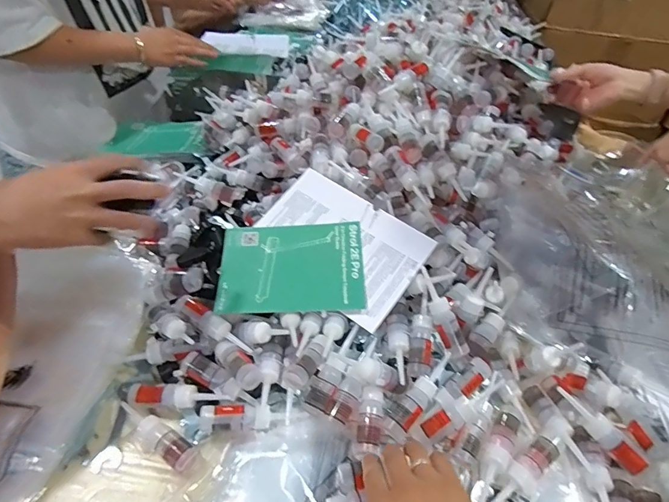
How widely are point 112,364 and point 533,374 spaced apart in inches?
19.31

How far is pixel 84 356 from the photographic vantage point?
0.510 metres

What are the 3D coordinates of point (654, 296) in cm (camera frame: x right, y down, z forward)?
(38.6, 5.5, 50.8)

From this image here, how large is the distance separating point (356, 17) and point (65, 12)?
0.646 metres

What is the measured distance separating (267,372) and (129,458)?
0.166 metres

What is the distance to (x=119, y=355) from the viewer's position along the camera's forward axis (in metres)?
0.515

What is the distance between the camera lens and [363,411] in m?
0.463

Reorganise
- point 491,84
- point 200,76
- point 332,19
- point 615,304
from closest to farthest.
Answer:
point 615,304, point 491,84, point 200,76, point 332,19

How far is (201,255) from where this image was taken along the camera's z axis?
0.584 meters

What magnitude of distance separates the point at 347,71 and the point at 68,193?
0.502 metres

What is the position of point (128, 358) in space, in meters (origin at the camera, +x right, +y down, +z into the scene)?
(-0.244, 0.127, 0.518)

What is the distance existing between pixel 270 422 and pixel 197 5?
1.097 metres

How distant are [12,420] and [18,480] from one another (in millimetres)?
65

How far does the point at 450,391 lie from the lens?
467 mm

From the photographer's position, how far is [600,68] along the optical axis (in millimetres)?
696

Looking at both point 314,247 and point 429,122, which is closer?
point 314,247

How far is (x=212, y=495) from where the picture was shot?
42.0cm

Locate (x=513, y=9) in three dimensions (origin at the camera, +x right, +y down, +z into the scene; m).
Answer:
(0.529, -0.713, 1.256)

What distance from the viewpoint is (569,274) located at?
543 millimetres

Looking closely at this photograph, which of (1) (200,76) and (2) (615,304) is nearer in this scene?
(2) (615,304)

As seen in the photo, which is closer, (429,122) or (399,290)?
(399,290)

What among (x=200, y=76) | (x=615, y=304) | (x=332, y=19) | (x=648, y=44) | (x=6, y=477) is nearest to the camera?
(x=6, y=477)

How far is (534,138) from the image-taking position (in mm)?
748
